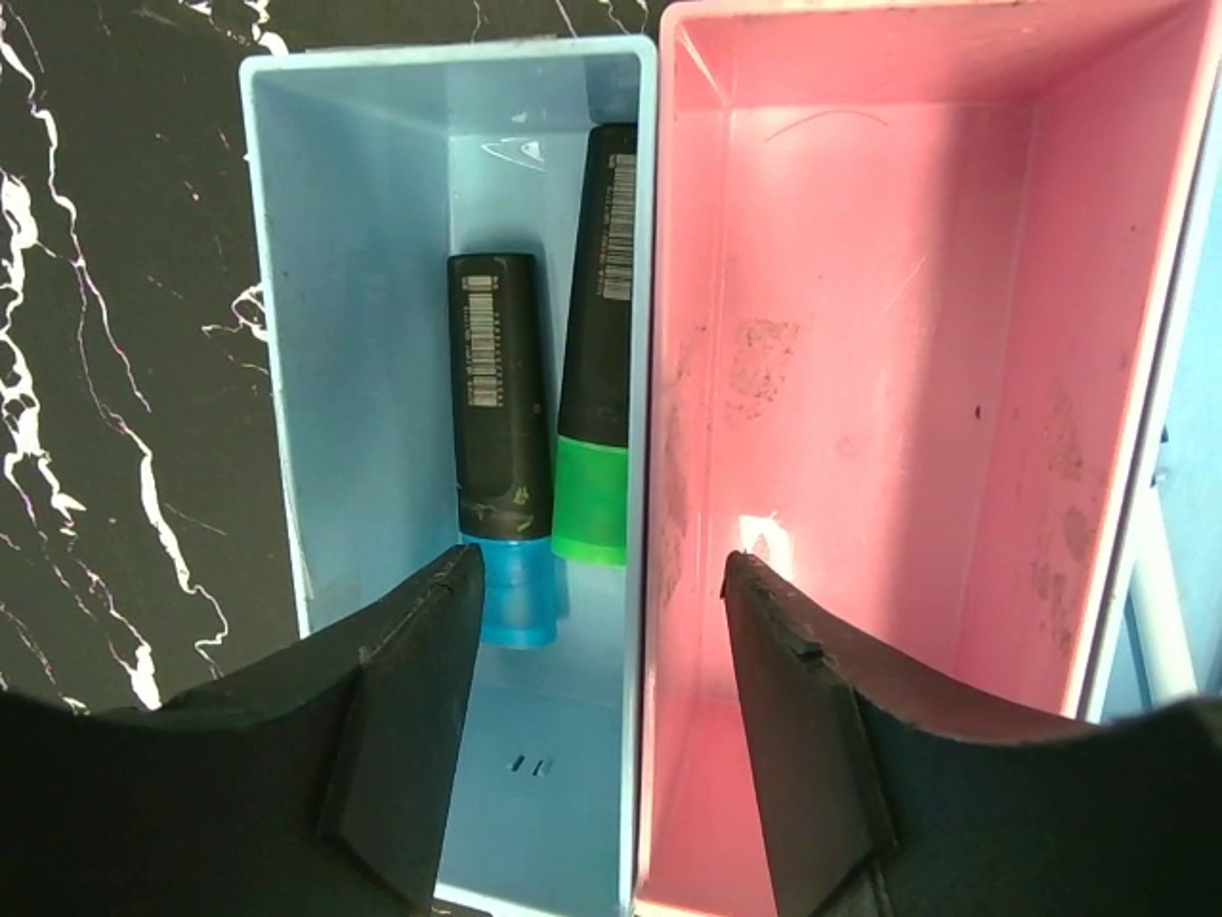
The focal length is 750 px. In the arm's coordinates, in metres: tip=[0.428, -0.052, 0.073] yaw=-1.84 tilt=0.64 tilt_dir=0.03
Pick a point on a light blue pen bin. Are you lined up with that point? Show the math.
Light blue pen bin: pixel (401, 157)
Where the gripper would land if lowered straight down: (637, 507)
Offset right in the picture ≈ -0.057 m
Offset up in the picture ≈ 0.082 m
Picture right, in the arm's axes = (cos(yaw), sin(yaw)) = (cos(-1.84), sin(-1.84)) = (-0.266, -0.964)
Picture up, in the arm's axes = (-sin(yaw), cos(yaw)) = (0.964, -0.266)
Move = offset right × picture right + offset up × picture up = -0.057 × (-0.266, -0.964) + 0.082 × (0.964, -0.266) = (0.094, 0.033) m
Goal = tip + move = (0.428, -0.052) + (0.094, 0.033) = (0.522, -0.019) m
Length of the move = √(0.094² + 0.033²) = 0.100 m
Lined up (within 0.02 m)? 0.100 ≥ 0.02, so no
